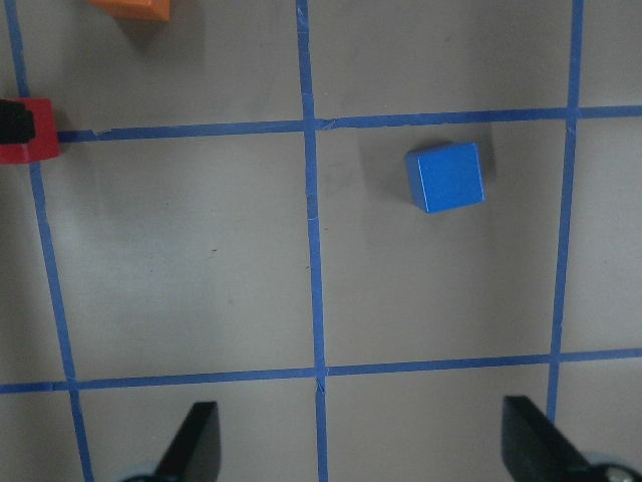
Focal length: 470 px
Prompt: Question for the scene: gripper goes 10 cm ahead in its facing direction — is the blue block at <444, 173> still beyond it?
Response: yes

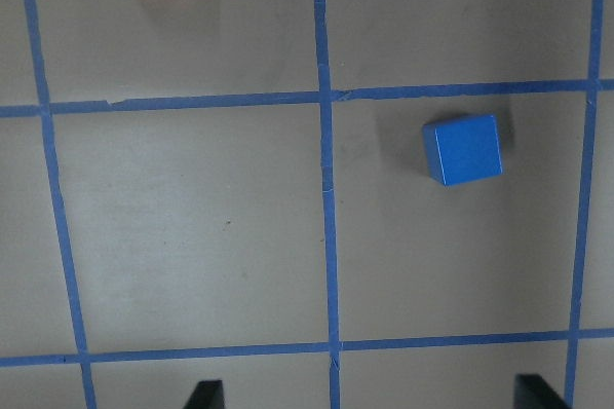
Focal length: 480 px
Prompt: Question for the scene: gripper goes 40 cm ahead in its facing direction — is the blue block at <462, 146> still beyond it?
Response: no

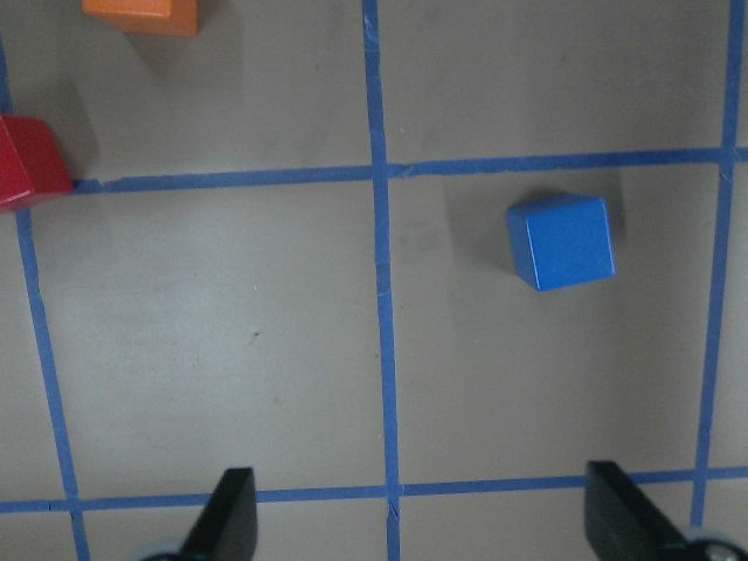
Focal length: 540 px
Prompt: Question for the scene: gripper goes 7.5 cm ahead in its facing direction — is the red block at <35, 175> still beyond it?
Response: yes

